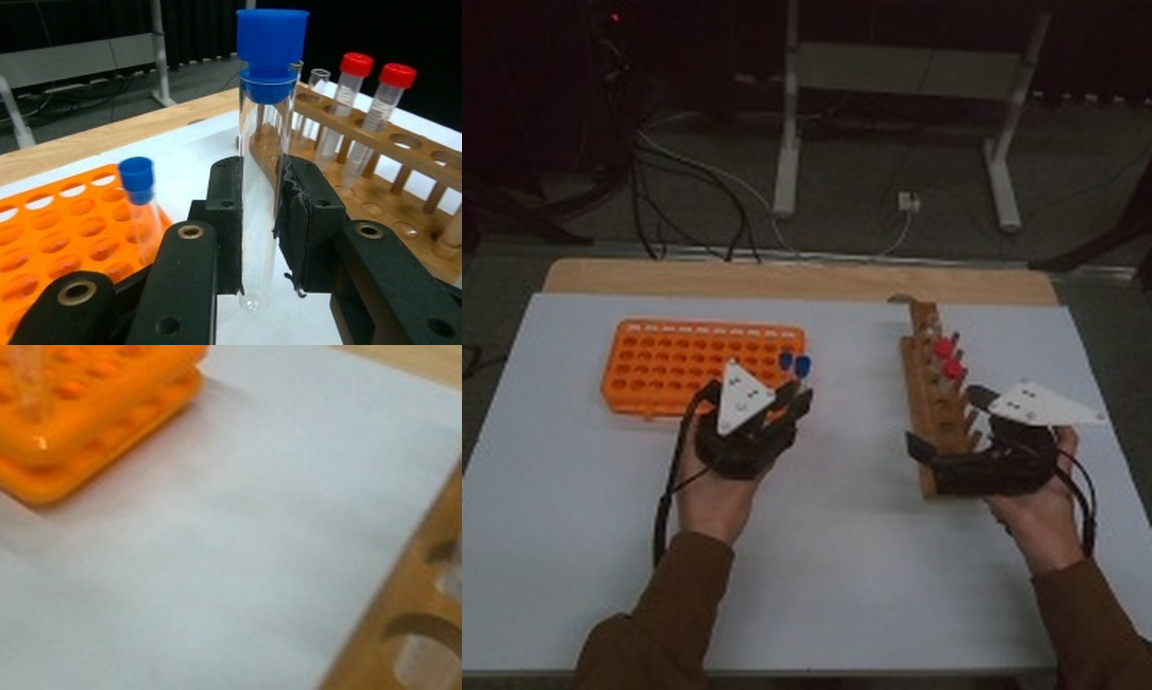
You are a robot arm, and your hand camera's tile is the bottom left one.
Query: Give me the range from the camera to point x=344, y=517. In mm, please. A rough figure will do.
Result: 311mm
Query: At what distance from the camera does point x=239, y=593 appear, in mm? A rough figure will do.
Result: 276mm
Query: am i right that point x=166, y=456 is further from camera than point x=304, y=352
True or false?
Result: false
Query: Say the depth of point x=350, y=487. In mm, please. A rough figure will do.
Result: 326mm
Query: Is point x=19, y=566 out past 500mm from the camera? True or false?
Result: false
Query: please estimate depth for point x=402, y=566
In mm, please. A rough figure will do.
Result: 178mm
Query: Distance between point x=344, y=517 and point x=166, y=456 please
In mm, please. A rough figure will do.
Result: 92mm
